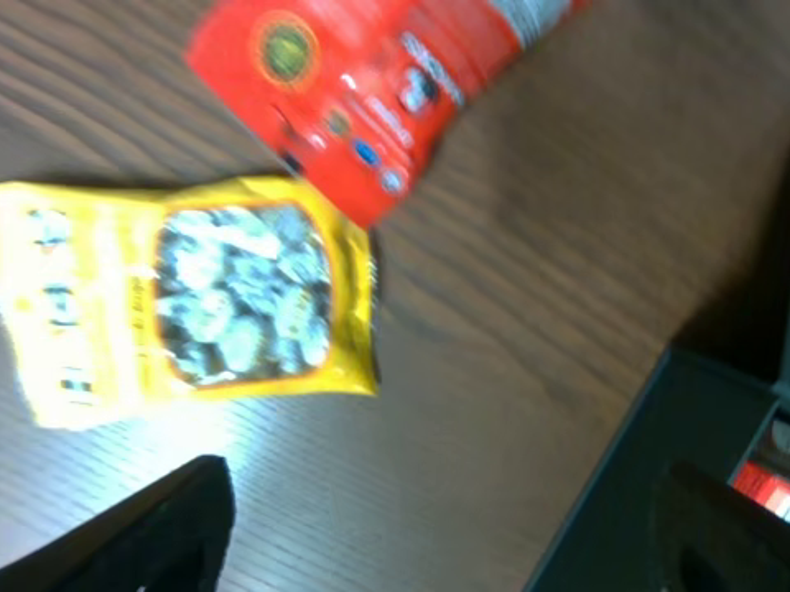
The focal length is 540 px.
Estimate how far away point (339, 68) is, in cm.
22.4
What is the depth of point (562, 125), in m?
0.262
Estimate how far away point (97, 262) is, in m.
0.228
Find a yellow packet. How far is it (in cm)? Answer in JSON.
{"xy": [188, 295], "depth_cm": 23.3}
